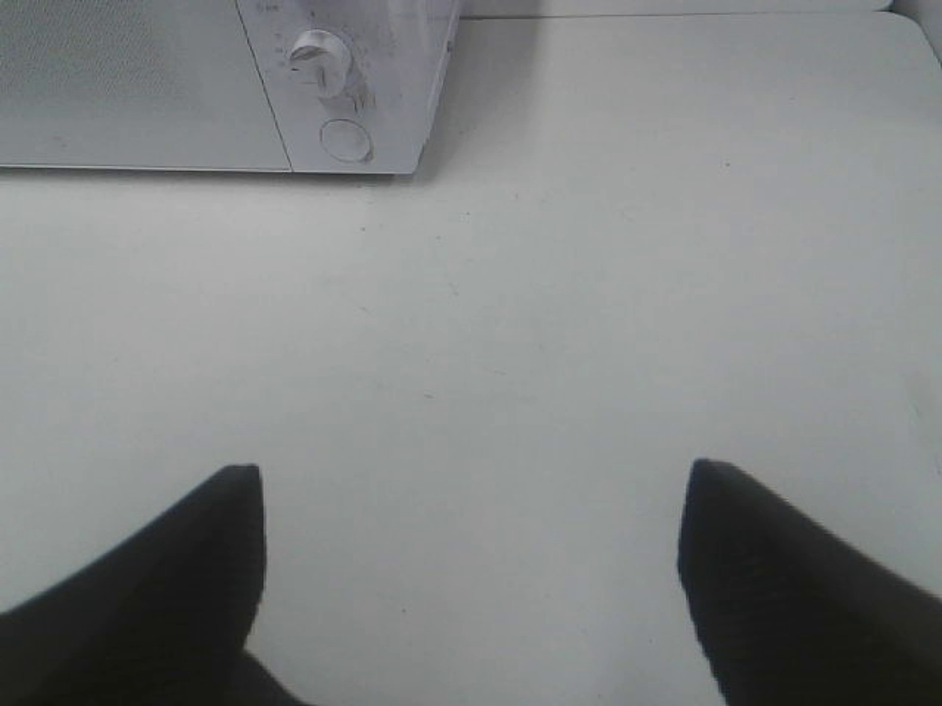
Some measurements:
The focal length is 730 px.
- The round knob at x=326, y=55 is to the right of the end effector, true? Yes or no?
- No.
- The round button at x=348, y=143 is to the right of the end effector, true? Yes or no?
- No.
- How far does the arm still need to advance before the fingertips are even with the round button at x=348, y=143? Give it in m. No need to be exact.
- Around 0.42m to go.
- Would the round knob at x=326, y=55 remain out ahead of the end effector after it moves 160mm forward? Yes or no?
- Yes.
